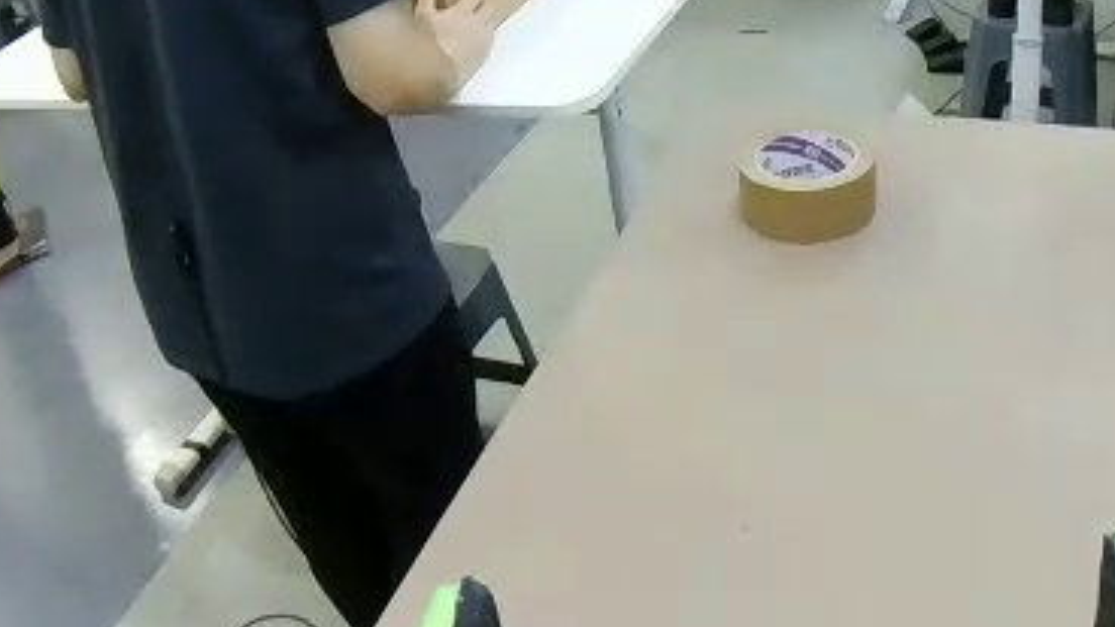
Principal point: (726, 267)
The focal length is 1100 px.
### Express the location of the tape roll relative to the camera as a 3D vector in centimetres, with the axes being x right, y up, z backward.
[6.4, 7.0, -85.2]

